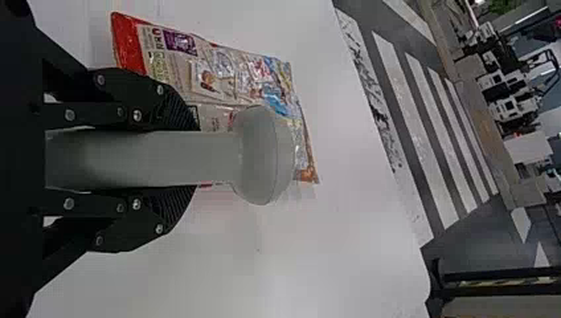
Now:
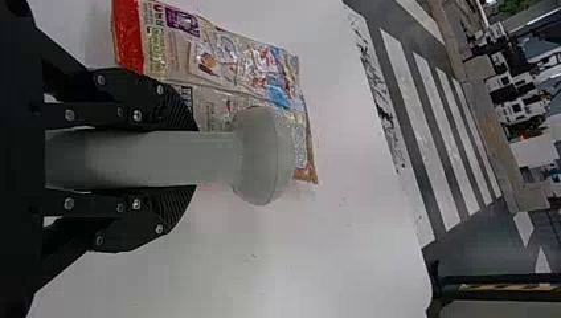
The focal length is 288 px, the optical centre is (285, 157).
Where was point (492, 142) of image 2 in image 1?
[487, 140]
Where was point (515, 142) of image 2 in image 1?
[509, 139]
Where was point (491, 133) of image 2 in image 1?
[486, 131]
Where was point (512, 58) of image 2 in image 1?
[503, 57]
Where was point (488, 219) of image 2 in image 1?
[486, 216]
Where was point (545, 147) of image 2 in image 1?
[539, 143]
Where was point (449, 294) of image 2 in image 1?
[450, 292]
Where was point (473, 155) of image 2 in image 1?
[468, 153]
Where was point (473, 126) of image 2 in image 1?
[467, 124]
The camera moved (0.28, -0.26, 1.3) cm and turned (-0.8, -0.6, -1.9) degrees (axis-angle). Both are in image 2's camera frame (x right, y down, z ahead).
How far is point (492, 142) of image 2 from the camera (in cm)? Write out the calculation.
In image 1: (487, 140)
Lens distortion: small
With the camera's turn undone = (487, 140) rotated by (0.8, 0.6, 1.9) degrees = (492, 143)
Parallax in y = 143 - 142 = 1 px, too small to triangulate
Depth by eye ~ 584.0 cm
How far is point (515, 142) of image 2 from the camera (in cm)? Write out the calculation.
In image 1: (509, 139)
Lens distortion: small
With the camera's turn undone = (509, 139) rotated by (0.8, 0.6, 1.9) degrees = (515, 142)
Parallax in x = 515 - 515 = 0 px, too small to triangulate
Depth by eye ~ 694.2 cm
